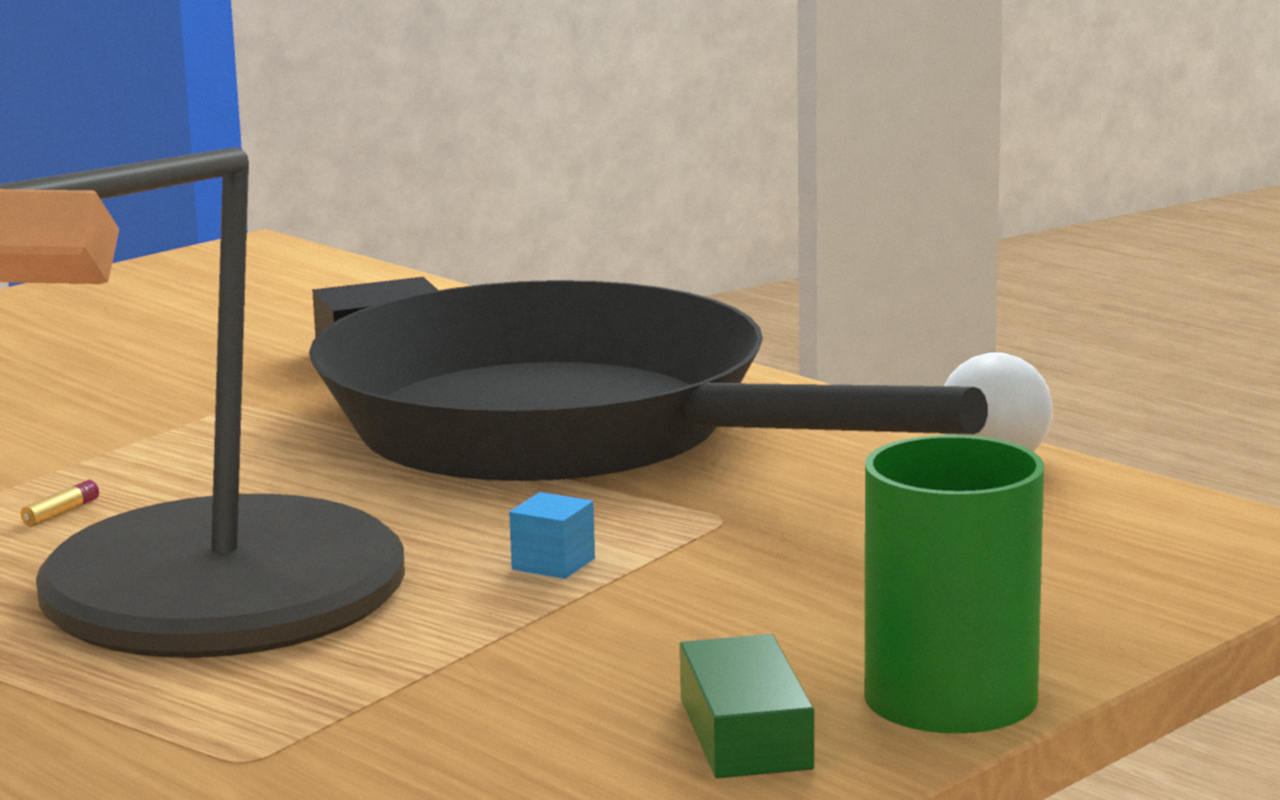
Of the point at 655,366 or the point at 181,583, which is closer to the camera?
the point at 181,583

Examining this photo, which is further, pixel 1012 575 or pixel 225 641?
pixel 225 641

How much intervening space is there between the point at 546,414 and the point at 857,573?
0.185m

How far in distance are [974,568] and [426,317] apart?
546 millimetres

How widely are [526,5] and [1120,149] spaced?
1.408 meters

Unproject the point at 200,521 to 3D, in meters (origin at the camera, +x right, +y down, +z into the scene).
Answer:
(-0.204, 0.056, 1.205)

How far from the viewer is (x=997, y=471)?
1.043m

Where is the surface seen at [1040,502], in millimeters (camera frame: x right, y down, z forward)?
(155, 40, 1006)

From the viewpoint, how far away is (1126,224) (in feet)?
16.917

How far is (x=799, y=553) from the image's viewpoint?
1.200 metres

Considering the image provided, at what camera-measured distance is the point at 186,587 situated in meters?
1.127

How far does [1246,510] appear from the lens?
4.067 feet

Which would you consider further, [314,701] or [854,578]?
[854,578]

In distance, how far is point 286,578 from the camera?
3.722ft

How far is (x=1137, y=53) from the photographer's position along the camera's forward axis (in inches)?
202.38

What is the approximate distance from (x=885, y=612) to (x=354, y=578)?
25.0cm

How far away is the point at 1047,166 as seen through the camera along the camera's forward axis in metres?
5.090
